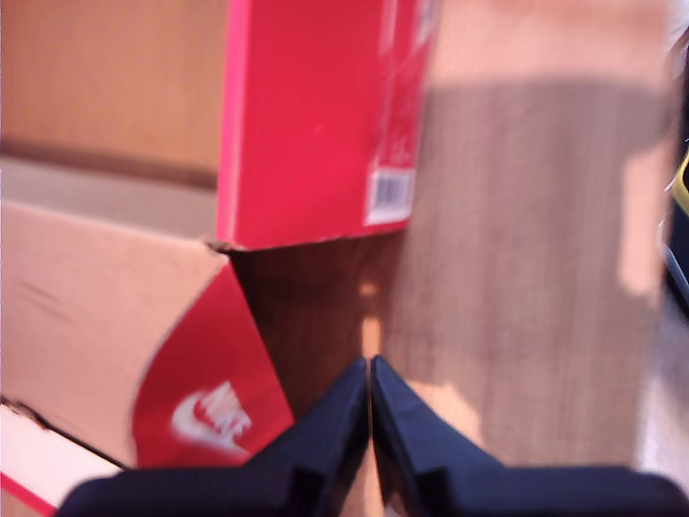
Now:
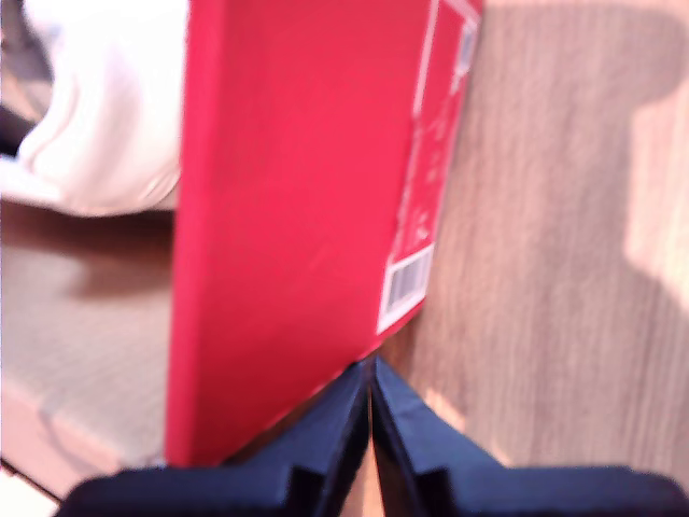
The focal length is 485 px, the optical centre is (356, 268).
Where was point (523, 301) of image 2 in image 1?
[476, 267]
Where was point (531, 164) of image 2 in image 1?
[479, 157]
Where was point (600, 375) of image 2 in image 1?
[537, 325]
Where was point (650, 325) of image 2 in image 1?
[573, 281]
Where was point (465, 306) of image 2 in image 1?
[431, 275]
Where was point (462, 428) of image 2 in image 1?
[430, 379]
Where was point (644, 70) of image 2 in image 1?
[559, 82]
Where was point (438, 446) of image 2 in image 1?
on the gripper
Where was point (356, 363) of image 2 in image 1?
on the gripper
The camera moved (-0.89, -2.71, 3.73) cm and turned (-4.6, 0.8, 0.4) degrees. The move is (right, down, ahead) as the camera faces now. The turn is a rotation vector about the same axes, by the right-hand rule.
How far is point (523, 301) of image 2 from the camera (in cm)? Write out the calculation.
Same point in image 1: (476, 267)
Lens distortion: small
Corrected for the turn = (476, 267) rotated by (4.6, -0.8, -0.4) degrees = (469, 227)
Parallax in y = 227 - 301 = -74 px
Pixels from centre = 227 - 268 = -41 px
Depth = (focal length · move down - pixels from centre · move ahead) / parallax = (485 · (-2.71) - (-41) · 3.73) / (-74) = (-1314.35 - (-152.93)) / (-74) = -1161.42 / (-74) = 15.7 cm
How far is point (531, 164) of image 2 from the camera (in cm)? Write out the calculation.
Same point in image 1: (479, 157)
Lens distortion: small
Corrected for the turn = (479, 157) rotated by (4.6, -0.8, -0.4) degrees = (474, 115)
Parallax in x = 474 - 531 = -57 px
Pixels from centre = 474 - 356 = 118 px
Depth = (focal length · move right - pixels from centre · move ahead) / parallax = (485 · (-0.89) - 118 · 3.73) / (-57) = (-431.65 - 440.14) / (-57) = -871.79 / (-57) = 15.3 cm
